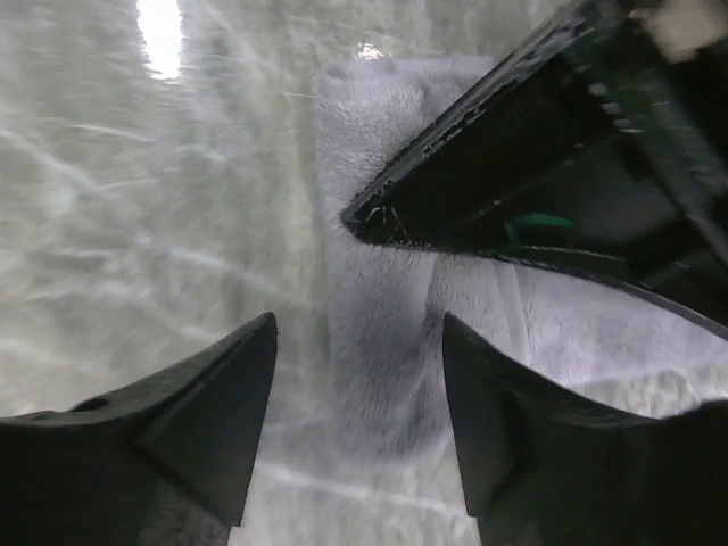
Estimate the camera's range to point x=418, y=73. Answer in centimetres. 15.3 centimetres
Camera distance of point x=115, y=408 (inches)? 2.9 inches
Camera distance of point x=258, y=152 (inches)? 6.0 inches
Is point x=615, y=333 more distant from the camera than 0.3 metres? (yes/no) No
